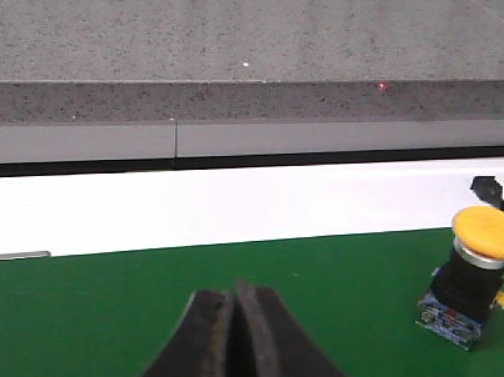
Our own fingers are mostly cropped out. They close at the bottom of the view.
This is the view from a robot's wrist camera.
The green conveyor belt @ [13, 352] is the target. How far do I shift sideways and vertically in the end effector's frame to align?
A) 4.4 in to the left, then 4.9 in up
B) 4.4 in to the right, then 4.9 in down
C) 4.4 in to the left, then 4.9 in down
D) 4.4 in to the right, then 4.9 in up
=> C
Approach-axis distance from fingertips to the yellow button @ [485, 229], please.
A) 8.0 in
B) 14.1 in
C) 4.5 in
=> A
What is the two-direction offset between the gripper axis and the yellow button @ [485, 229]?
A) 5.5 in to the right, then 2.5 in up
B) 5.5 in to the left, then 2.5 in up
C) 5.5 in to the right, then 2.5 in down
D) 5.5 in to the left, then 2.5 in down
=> C
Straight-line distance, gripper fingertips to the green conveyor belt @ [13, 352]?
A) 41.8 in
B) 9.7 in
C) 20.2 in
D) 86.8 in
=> B
